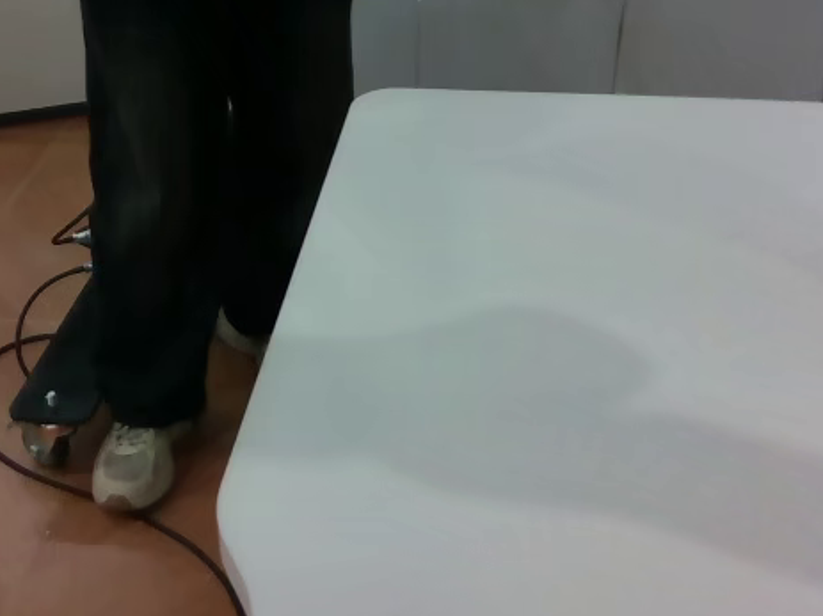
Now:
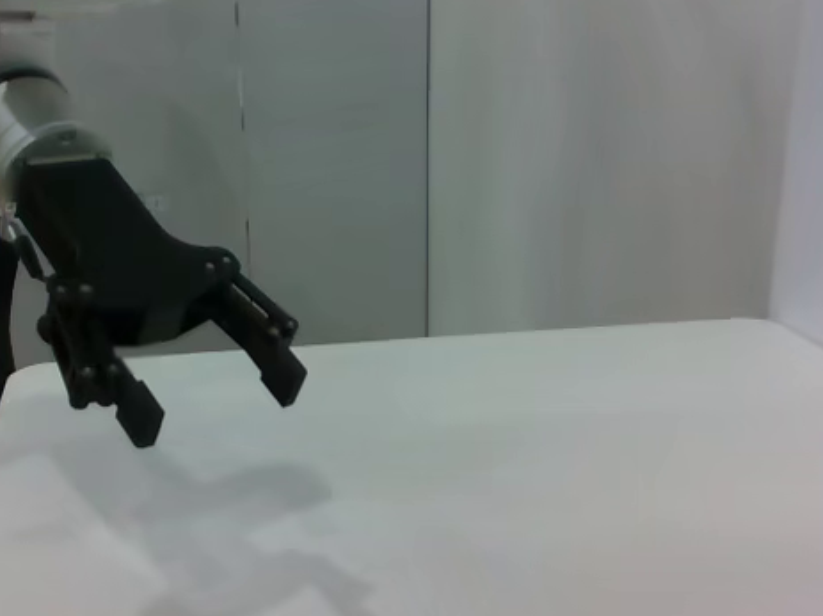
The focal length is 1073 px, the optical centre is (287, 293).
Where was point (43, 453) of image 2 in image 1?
[383, 210]
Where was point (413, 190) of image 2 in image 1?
out of view
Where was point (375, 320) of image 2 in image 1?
[772, 41]
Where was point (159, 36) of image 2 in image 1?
out of view
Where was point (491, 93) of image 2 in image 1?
out of view
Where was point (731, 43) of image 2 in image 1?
out of view
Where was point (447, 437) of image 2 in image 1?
out of view
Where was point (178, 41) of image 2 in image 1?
out of view
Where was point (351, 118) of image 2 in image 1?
out of view
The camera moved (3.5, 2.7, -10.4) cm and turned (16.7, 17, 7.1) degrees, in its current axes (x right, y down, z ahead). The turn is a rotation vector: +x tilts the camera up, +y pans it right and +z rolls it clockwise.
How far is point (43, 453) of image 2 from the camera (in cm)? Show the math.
Match in image 1: (383, 210)
Lens distortion: small
Without the rotation = (383, 210) rotated by (-16.7, -17, -7.1) degrees = (67, 538)
Shift in y = 538 - 453 = 85 px
Pixels from centre = 538 - 293 = 245 px
Depth = (focal length * move down - pixels from centre * move ahead) / shift = (1073 * 2.7 - 245 * (-10.4)) / 85 = (2897.1 - (-2548)) / 85 = 5445.1 / 85 = 64.1 cm
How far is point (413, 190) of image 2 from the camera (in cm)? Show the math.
Match in image 1: out of view, so can't triangulate
Estimated depth ≈ 196.5 cm
